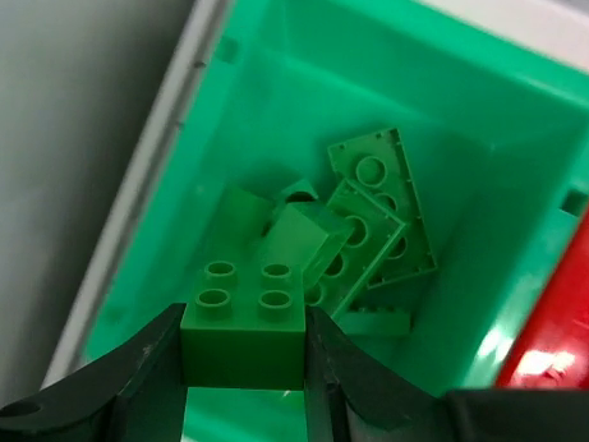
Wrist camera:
**Give a pixel on a green four-stud brick, and its distance along the optical axis in centimeters. Write "None" for anything that's not in the picture.**
(243,325), 12 cm

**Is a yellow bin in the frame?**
no

**Could you check if the point at (482,187) is closer to the camera than 49 cm?**
yes

